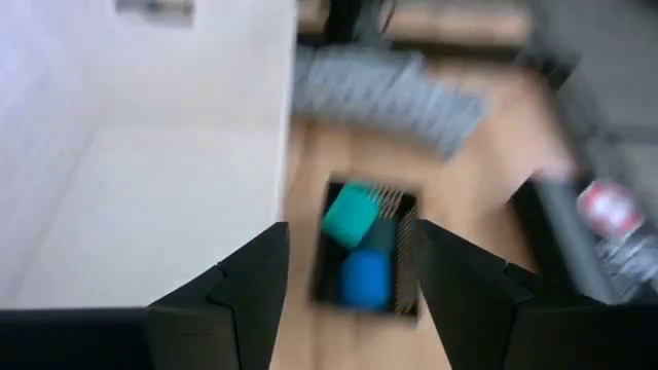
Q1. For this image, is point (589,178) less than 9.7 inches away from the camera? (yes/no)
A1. no

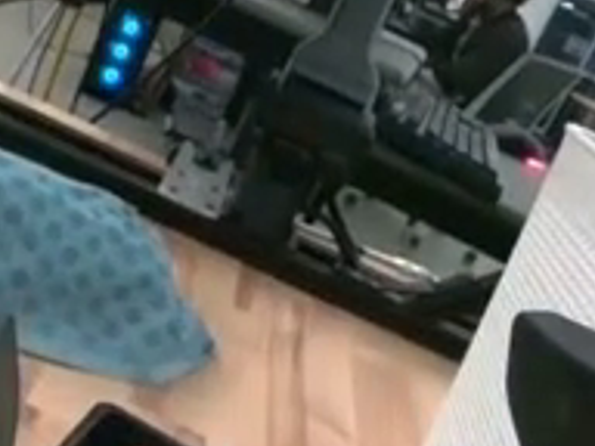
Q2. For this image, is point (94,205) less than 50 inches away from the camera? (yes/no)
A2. yes

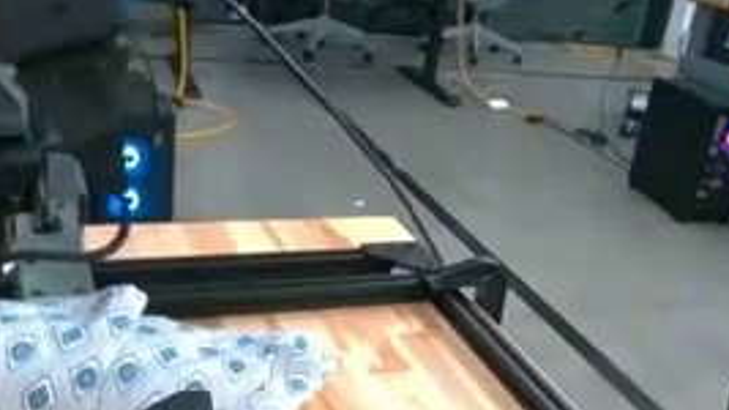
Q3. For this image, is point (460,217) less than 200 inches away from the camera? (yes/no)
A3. yes

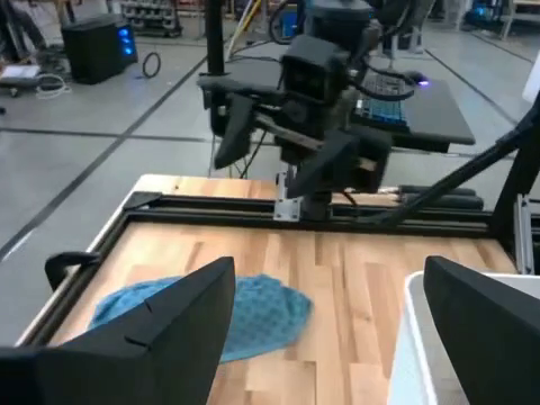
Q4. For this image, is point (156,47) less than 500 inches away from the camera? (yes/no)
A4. yes

